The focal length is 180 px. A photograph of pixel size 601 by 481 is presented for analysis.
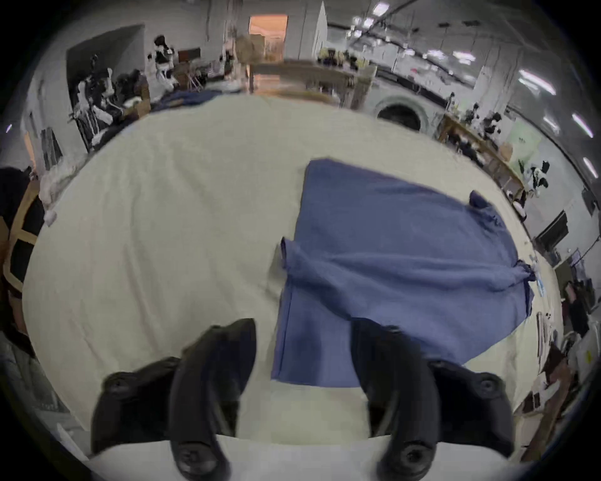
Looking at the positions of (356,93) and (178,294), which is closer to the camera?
(178,294)

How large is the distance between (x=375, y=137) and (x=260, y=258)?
1.589 ft

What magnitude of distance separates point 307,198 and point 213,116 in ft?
1.40

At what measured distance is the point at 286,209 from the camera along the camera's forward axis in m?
0.22

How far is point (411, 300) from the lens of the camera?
6.82 inches

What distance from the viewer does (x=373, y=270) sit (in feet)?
0.62

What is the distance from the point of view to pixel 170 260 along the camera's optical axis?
0.16m

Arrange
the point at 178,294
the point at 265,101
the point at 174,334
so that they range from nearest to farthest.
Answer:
the point at 174,334, the point at 178,294, the point at 265,101

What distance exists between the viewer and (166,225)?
18.3 cm

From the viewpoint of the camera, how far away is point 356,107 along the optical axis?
102.6 cm

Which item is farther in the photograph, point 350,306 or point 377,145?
point 377,145

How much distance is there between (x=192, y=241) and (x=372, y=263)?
20.6 centimetres

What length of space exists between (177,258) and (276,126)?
372mm

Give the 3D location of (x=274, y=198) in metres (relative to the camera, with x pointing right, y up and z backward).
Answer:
(-0.034, 0.057, -0.231)

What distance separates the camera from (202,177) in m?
0.24

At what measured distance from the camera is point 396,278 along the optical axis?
18.6 centimetres

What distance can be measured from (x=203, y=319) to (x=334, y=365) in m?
0.12

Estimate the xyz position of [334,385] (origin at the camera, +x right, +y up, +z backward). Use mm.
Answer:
(30, -125, -120)

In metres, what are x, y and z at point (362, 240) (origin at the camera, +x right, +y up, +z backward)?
(0.076, 0.000, -0.210)

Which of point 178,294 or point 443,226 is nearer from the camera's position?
point 178,294

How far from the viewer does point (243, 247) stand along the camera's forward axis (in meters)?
0.18

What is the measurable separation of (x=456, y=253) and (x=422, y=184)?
0.18m

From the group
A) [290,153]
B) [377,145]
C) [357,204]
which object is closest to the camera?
[357,204]
